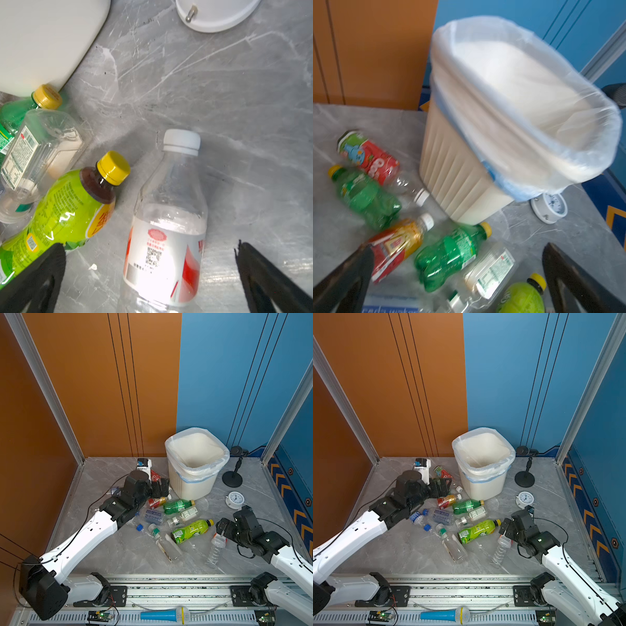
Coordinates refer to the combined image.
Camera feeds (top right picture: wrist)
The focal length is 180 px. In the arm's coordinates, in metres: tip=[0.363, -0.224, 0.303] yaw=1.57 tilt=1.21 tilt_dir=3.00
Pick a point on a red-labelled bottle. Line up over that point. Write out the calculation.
Red-labelled bottle: at (370, 160)
Where the gripper would land: (402, 295)
Error right in the image ≈ -0.102 m
Error up in the image ≈ 0.199 m
Image right, in the arm's axes = (cos(yaw), sin(yaw)) = (cos(1.57), sin(1.57)) = (0.001, 1.000)
Image up, in the arm's axes = (-sin(yaw), cos(yaw)) = (-1.000, 0.001)
Move = error right * image right + error up * image up = -0.102 * (0.001, 1.000) + 0.199 * (-1.000, 0.001) = (-0.199, -0.102) m
Goal = tip + move = (0.363, -0.224) + (-0.199, -0.102) = (0.164, -0.326) m
Length of the move = sqrt((-0.199)^2 + (-0.102)^2) = 0.224 m
Already lined up (within 0.02 m)? 0.224 >= 0.02, so no
